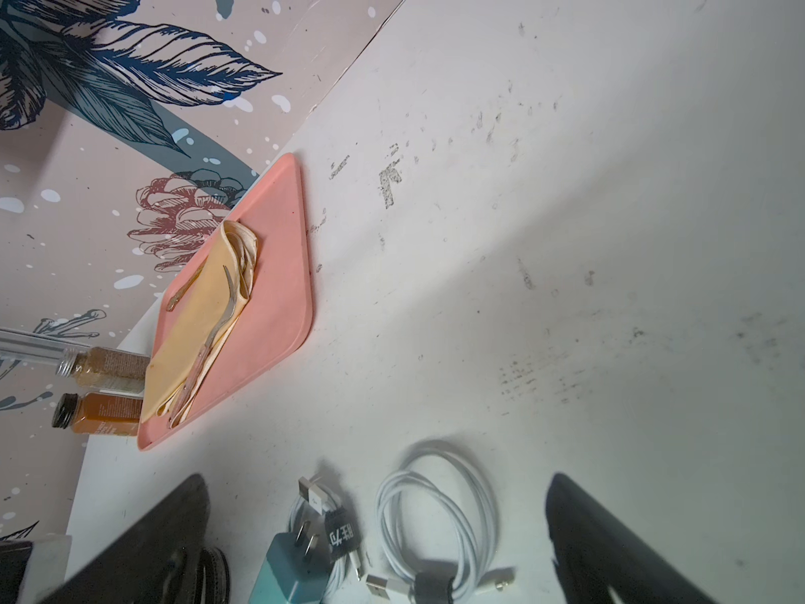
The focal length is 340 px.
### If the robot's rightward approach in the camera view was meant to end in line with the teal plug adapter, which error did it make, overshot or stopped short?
overshot

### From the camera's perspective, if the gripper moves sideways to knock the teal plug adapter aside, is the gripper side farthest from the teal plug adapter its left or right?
right

